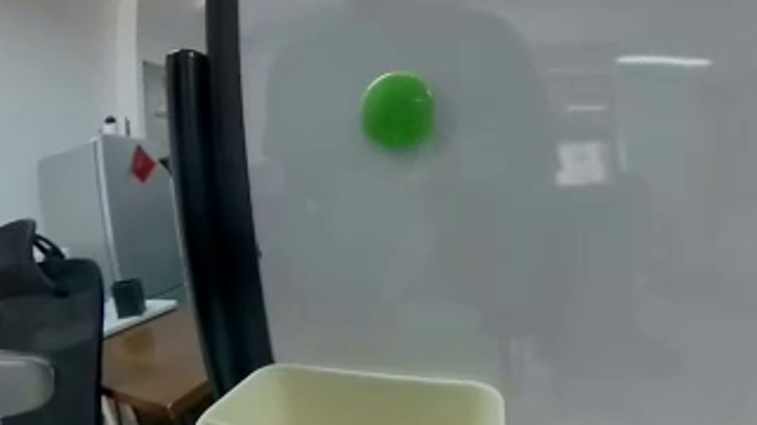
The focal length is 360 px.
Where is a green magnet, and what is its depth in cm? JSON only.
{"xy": [399, 107], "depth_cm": 14.8}
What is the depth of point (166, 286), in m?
2.099
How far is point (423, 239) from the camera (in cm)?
16.1
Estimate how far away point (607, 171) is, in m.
0.134
